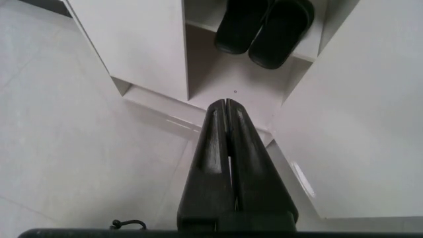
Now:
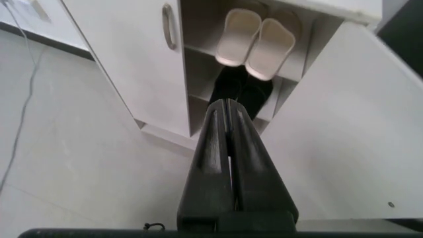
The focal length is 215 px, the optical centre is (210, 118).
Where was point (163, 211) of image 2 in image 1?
[147, 205]
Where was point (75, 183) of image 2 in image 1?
[31, 167]
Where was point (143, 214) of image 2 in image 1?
[118, 209]
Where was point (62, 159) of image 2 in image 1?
[18, 136]
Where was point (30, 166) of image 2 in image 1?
out of view
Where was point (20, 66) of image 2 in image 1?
out of view
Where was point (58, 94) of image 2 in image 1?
[23, 60]
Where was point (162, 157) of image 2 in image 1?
[148, 134]
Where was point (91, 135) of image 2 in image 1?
[59, 107]
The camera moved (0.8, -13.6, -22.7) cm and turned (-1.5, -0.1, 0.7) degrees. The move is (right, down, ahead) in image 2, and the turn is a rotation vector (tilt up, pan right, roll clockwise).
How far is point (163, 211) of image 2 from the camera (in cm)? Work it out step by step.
In image 1: (147, 205)
Lens distortion: small
Corrected for the turn = (147, 205) rotated by (1.5, 0.1, -0.7) degrees = (149, 199)
Parallax in x = 149 − 163 = -14 px
Pixels from centre = 149 − 210 = -61 px
Depth = (focal length × move right − pixels from centre × move ahead) / parallax = (215 × 0.8 − (-61) × (-22.7)) / (-14) = (172 − 1384.7) / (-14) = -1212.7 / (-14) = 86.6 cm
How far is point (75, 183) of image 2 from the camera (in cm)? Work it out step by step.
In image 1: (31, 167)
Lens distortion: small
Corrected for the turn = (31, 167) rotated by (1.5, 0.1, -0.7) degrees = (33, 163)
Parallax in x = 33 − 75 = -42 px
Pixels from centre = 33 − 210 = -177 px
Depth = (focal length × move right − pixels from centre × move ahead) / parallax = (215 × 0.8 − (-177) × (-22.7)) / (-42) = (172 − 4017.9) / (-42) = -3845.9 / (-42) = 91.6 cm
